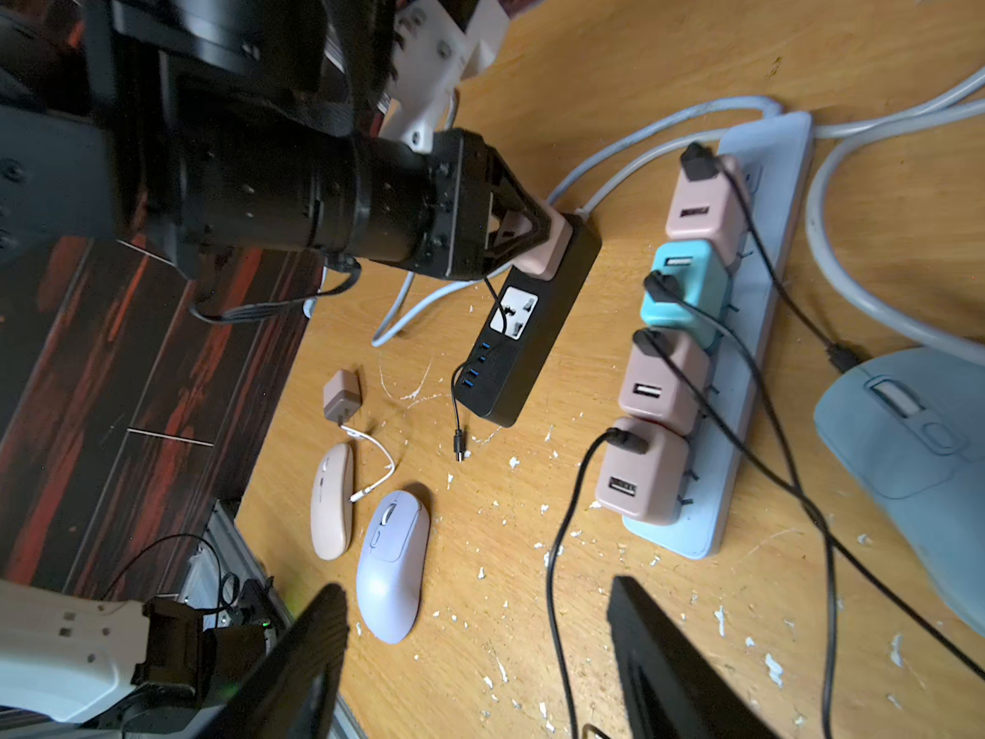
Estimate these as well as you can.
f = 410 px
- Distance, please: fingertips to the wireless mouse at (x=396, y=534). A rough figure will do.
- The distance separating the wireless mouse at (x=396, y=534) from the fingertips is 0.26 meters.
- I need to line up with the charger at (x=639, y=486). How far sideways? A rough figure will do.
- The lateral move that lines the hand up with the charger at (x=639, y=486) is 0.07 meters right.
- How far should I advance the hand so its fingertips are level with the charger at (x=639, y=486)? A rough figure will do.
- To be level with the charger at (x=639, y=486), the gripper must still advance 0.08 meters.
